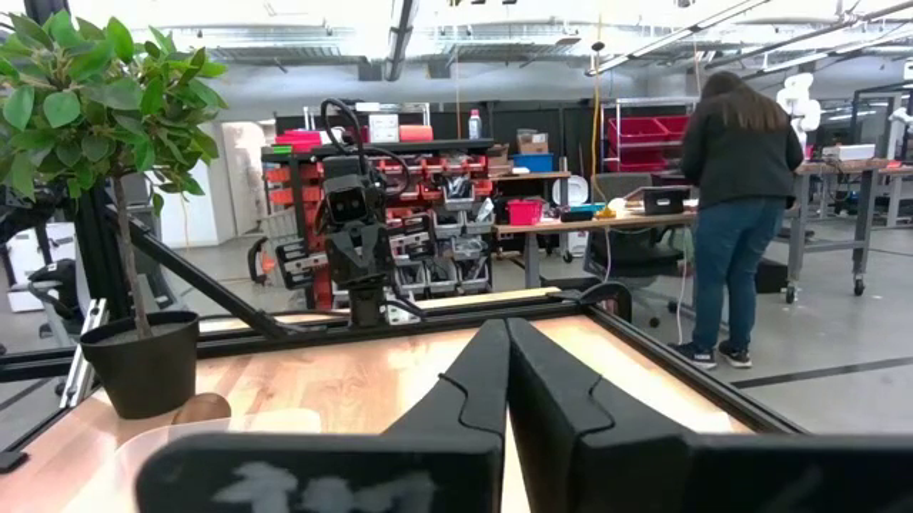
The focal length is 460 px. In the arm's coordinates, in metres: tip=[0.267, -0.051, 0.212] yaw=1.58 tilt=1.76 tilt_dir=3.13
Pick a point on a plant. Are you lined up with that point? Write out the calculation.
Plant: at (109, 101)
Spot straight below the gripper: below the picture
Error right in the picture ≈ -0.302 m
Error up in the picture ≈ 0.301 m
Picture right, in the arm's axes = (cos(yaw), sin(yaw)) = (cos(1.58), sin(1.58)) = (-0.009, 1.000)
Picture up, in the arm's axes = (-sin(yaw), cos(yaw)) = (-1.000, -0.009)
Move = error right × picture right + error up × picture up = -0.302 × (-0.009, 1.000) + 0.301 × (-1.000, -0.009) = (-0.298, -0.305) m
Goal = tip + move = (0.267, -0.051) + (-0.298, -0.305) = (-0.031, -0.356) m
Length of the move = √((-0.298)² + (-0.305)²) = 0.426 m
Lined up (within 0.02 m)? 0.426 ≥ 0.02, so no
